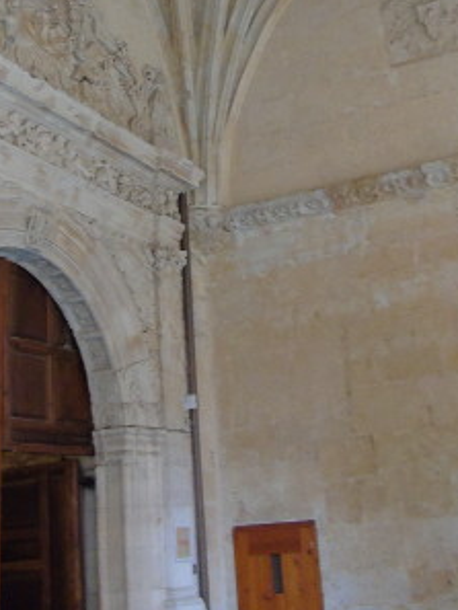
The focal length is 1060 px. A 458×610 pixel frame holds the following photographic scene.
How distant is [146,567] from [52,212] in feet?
9.93

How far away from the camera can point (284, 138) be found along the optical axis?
1077 cm

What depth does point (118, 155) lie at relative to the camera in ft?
31.2

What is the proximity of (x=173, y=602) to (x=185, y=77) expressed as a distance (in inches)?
199

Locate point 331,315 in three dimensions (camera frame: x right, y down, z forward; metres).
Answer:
(0.97, 0.09, 10.13)

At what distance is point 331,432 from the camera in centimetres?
993

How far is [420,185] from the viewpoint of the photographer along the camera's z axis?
9872mm

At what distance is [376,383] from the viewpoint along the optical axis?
9.80 metres

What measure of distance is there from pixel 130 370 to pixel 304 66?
3.74m

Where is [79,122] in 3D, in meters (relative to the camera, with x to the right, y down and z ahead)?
(-1.27, -1.54, 8.82)

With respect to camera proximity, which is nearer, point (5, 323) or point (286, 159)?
point (5, 323)

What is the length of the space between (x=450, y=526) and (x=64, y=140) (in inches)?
181

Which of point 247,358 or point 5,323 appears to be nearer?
point 5,323

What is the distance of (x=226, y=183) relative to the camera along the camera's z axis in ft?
35.9

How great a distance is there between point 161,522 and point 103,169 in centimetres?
308

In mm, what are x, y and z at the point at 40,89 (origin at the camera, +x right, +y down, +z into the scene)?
(-1520, -1727, 8328)

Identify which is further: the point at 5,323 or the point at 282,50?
the point at 282,50

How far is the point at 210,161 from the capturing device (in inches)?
428

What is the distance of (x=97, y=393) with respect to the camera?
30.4 feet

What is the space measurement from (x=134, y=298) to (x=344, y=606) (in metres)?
3.25

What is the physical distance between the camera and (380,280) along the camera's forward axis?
9.95 meters
